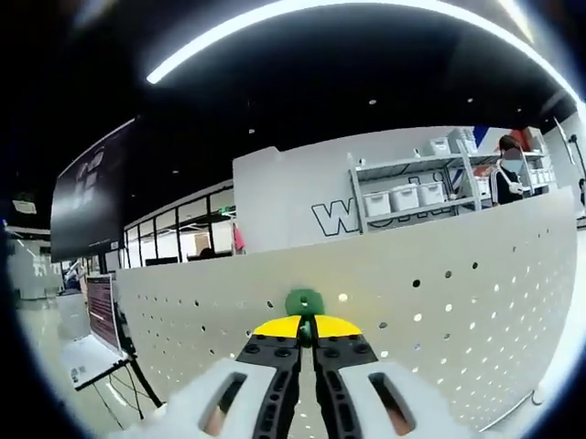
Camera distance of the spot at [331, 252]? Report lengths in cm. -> About 12.0 cm
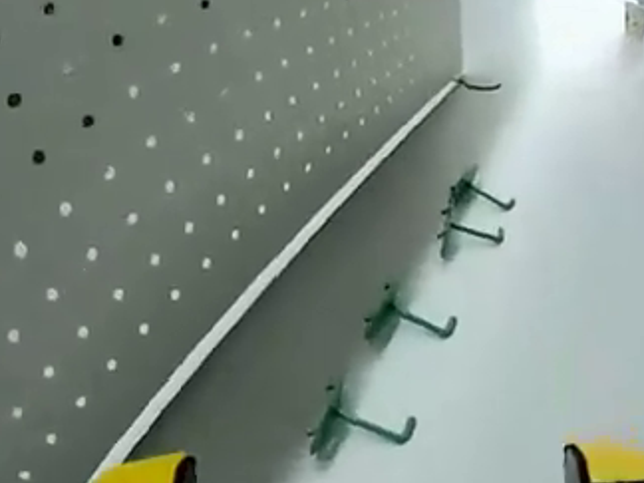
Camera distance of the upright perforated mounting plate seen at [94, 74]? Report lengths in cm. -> About 14.7 cm
